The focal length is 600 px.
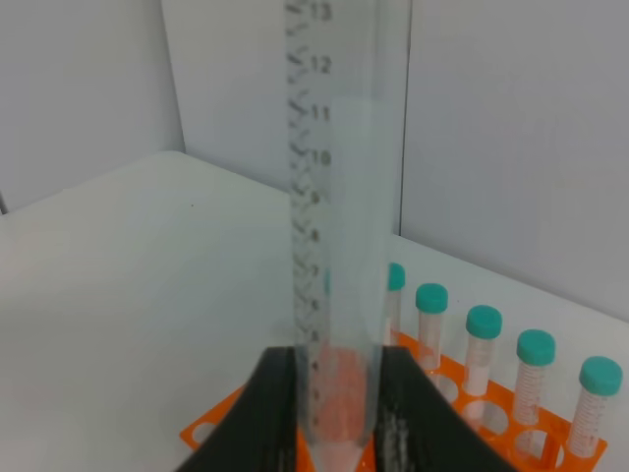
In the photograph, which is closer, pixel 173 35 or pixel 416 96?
pixel 416 96

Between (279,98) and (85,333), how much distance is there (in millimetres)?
348

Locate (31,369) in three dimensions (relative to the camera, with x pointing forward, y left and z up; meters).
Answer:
(0.518, 0.244, -0.113)

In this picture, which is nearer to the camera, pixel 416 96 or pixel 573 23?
pixel 573 23

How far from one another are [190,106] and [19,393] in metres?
0.482

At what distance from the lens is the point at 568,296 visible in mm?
569

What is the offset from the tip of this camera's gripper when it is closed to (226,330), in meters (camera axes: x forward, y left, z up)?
(0.432, 0.086, -0.057)

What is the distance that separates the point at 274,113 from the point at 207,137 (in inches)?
6.27

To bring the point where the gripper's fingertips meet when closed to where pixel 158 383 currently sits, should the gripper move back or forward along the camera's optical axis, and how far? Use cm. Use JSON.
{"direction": "forward", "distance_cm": 37.9}

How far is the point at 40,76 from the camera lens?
722mm

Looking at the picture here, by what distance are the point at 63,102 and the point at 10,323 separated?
311mm

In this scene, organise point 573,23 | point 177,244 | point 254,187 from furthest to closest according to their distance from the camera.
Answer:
1. point 254,187
2. point 177,244
3. point 573,23

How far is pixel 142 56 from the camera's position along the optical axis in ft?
2.672

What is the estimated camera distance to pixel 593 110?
1.586 feet

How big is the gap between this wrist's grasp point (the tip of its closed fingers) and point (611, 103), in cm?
43.8

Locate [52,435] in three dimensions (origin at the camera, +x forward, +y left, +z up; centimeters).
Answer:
(8.5, 3.7, -2.8)

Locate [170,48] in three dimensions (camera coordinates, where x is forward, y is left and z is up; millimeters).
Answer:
(826, 200, 258)

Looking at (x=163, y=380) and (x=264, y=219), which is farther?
(x=264, y=219)

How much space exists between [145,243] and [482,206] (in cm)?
37.1

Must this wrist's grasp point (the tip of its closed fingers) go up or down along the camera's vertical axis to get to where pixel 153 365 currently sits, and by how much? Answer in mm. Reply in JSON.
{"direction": "down", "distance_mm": 80}

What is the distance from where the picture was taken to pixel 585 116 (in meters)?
0.490

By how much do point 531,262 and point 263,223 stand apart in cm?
30.2

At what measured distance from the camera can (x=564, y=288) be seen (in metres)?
0.569

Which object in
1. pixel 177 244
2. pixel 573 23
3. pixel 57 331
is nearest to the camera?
pixel 573 23

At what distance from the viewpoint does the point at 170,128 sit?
0.896m

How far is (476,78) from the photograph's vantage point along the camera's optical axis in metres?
0.541

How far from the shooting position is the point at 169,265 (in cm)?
64.4
